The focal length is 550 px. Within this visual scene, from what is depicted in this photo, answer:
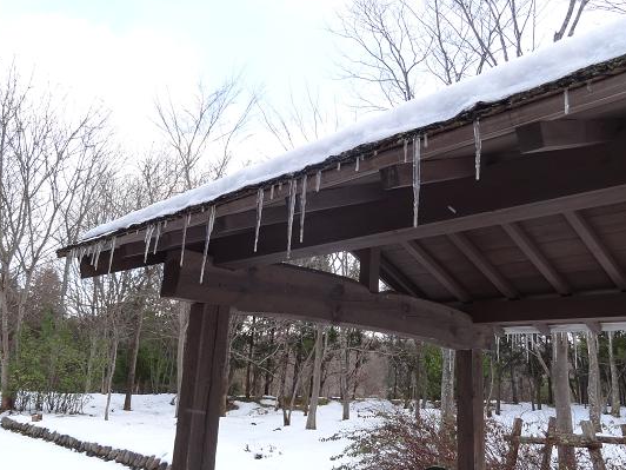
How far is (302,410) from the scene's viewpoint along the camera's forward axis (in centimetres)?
1838

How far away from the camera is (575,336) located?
15.1 metres

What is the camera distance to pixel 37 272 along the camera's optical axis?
19179 millimetres

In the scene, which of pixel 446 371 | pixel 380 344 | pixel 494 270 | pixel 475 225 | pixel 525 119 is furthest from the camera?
pixel 380 344

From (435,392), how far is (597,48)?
21444 mm

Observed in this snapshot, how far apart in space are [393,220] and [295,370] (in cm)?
1556

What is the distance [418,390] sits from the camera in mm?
19220

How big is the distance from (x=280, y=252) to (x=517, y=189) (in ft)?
4.19

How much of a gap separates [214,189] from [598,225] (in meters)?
2.13

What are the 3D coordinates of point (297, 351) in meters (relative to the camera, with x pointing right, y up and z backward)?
(-0.56, -4.09, -19.26)

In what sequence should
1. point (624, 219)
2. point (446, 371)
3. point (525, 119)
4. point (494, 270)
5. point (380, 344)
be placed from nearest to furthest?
point (525, 119) → point (624, 219) → point (494, 270) → point (446, 371) → point (380, 344)

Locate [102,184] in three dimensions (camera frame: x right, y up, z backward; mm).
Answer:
(-6660, 1606, -17375)

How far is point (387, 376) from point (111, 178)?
545 inches

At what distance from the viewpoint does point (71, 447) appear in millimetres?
10485

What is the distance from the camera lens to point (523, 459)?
5166 mm

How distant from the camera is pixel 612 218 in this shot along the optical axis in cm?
300

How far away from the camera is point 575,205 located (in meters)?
1.92

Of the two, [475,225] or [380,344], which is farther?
[380,344]

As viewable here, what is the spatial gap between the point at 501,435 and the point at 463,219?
4.06 meters

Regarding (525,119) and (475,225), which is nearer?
(525,119)

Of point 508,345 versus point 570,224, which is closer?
point 570,224

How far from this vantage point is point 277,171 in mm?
2100

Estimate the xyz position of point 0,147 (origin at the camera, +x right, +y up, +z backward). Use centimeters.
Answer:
(-891, 248, -1563)
